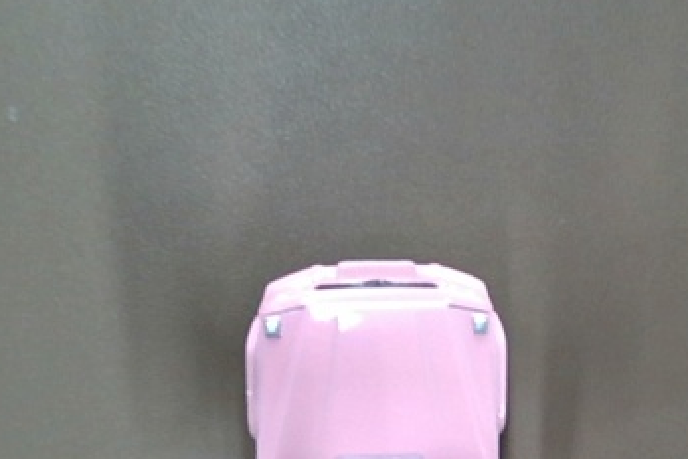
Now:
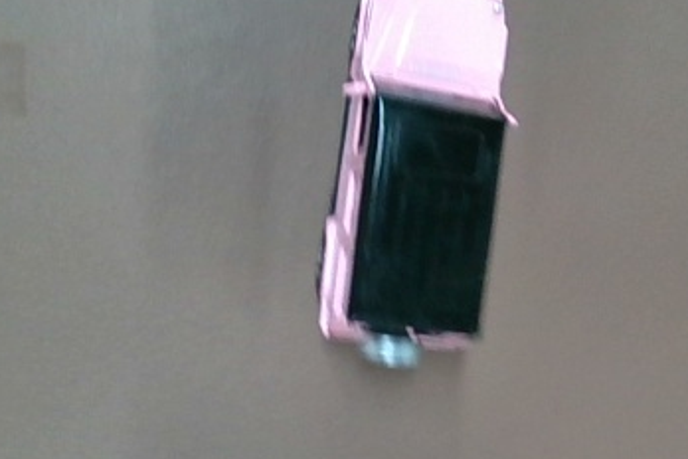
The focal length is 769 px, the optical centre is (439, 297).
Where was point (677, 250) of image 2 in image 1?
out of view
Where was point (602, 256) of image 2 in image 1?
out of view
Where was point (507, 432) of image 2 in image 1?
out of view
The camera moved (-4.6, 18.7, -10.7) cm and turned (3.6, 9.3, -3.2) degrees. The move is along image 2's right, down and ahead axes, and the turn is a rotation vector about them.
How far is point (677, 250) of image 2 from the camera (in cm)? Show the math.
Same point in image 1: out of view, so can't triangulate
Depth by eye ≈ 29.6 cm
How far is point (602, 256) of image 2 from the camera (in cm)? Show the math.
Same point in image 1: out of view, so can't triangulate
Depth by eye ≈ 28.8 cm
